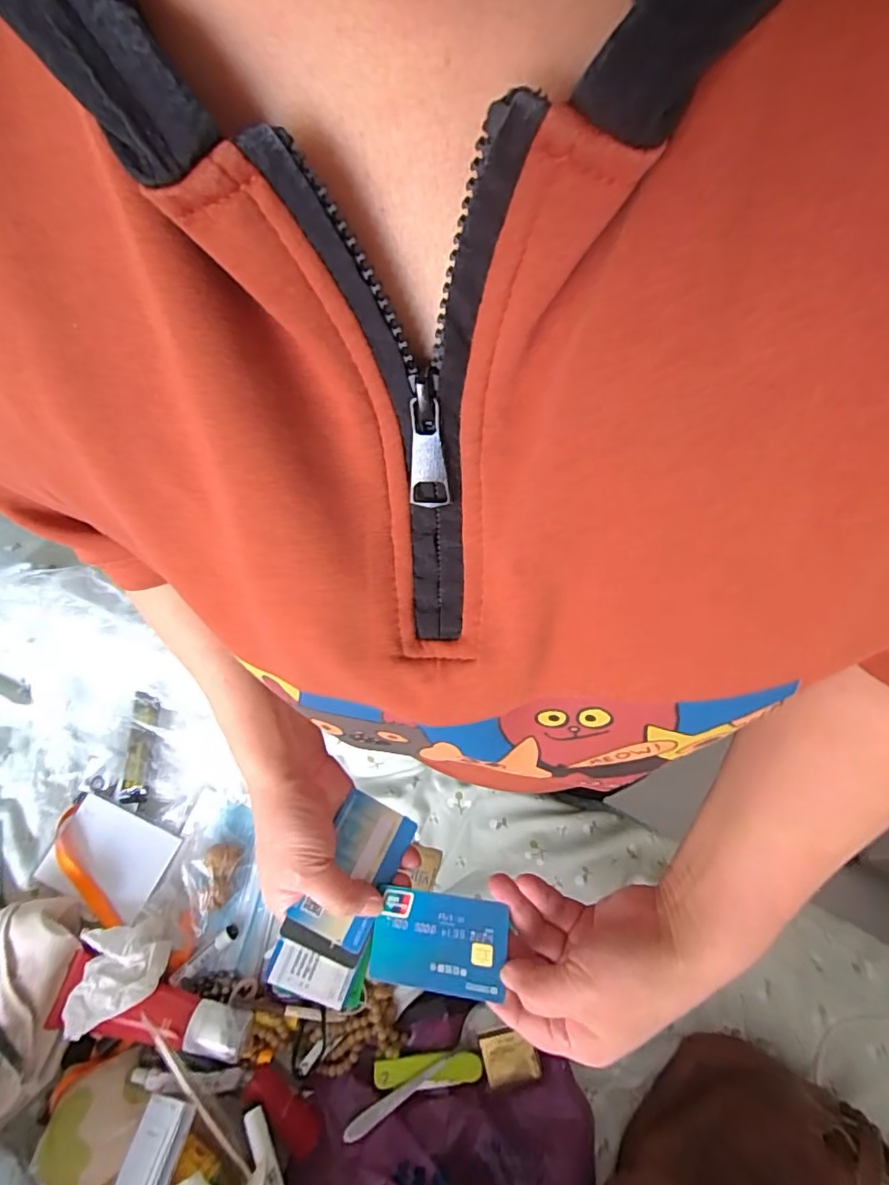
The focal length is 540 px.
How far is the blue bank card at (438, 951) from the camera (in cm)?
34.4
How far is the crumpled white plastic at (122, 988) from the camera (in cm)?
51.4
